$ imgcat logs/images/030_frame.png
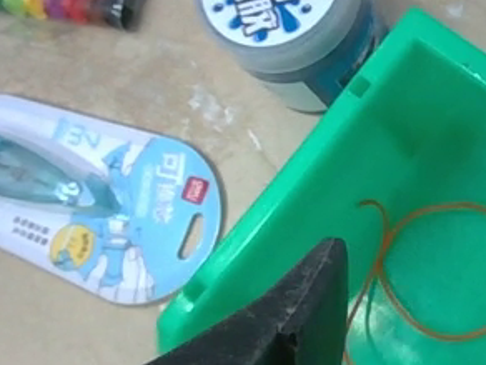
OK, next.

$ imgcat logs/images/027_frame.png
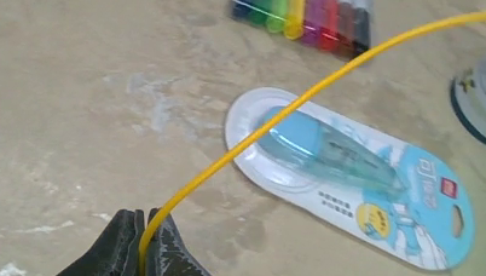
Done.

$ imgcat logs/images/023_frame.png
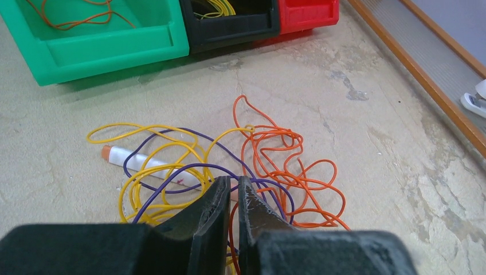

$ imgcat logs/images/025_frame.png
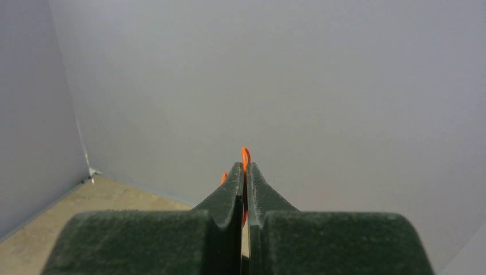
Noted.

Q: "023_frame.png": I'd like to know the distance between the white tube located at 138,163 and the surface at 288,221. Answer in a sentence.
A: It comes to 123 mm.
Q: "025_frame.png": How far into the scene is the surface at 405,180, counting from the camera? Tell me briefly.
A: Depth: 589 mm.
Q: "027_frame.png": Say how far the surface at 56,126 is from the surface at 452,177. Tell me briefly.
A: Around 249 mm, point to point.
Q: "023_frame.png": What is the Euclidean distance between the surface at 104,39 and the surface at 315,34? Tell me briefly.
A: Around 298 mm.
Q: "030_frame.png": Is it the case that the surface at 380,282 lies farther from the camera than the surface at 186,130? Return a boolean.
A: False
